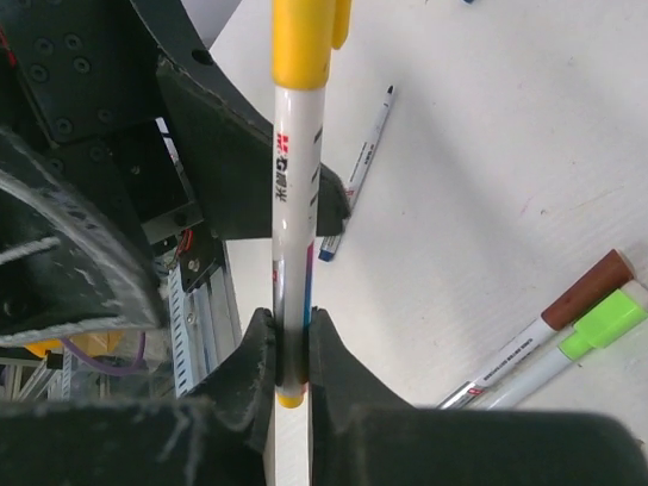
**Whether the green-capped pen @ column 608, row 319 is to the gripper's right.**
Yes

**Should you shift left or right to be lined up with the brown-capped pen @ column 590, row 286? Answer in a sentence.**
Compared with the jaws, the brown-capped pen @ column 590, row 286 is off to the right.

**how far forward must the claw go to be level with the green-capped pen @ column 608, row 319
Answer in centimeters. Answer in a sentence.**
Projected onto the approach axis, the distance from the fingertips to the green-capped pen @ column 608, row 319 comes to 2.2 cm.

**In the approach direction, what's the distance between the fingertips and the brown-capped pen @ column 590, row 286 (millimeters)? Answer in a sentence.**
Depth-wise, along the approach, the brown-capped pen @ column 590, row 286 lies in front of the fingers by 37 mm.

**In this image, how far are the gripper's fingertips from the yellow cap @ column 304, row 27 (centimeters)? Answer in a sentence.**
The gap between the jaw tips and the yellow cap @ column 304, row 27 is about 9.2 cm.

